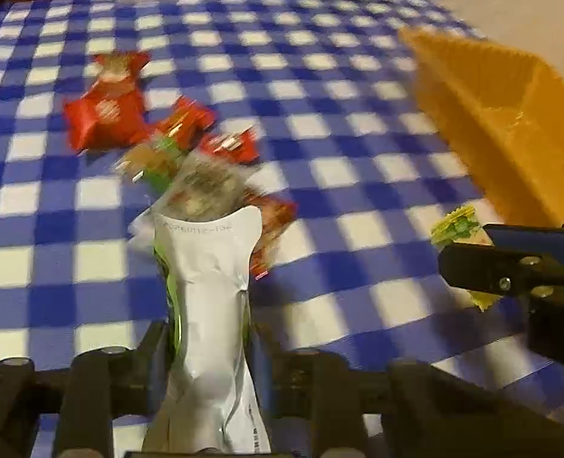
From this vantage point, how far off is the surface at (461, 22)?
roughly 62.9 cm
Estimate how far from the lens the surface at (188, 325) is.
roughly 14.5 cm
Depth of the surface at (201, 358) from the viewer?
roughly 13.9 cm
How far into the scene is the surface at (466, 12), counting from the camera?
roughly 63.8 cm
What is the true 3D distance from the surface at (201, 358) to the surface at (188, 325)?
roughly 1.3 cm
How far away does the surface at (19, 142) sit from the point where this was shot?
roughly 28.7 cm
Does the camera see the surface at (559, 198) from a shorter distance than the surface at (108, 15)? True or false?
true
The surface at (108, 15) from the surface at (19, 142), distance?
roughly 25.0 cm
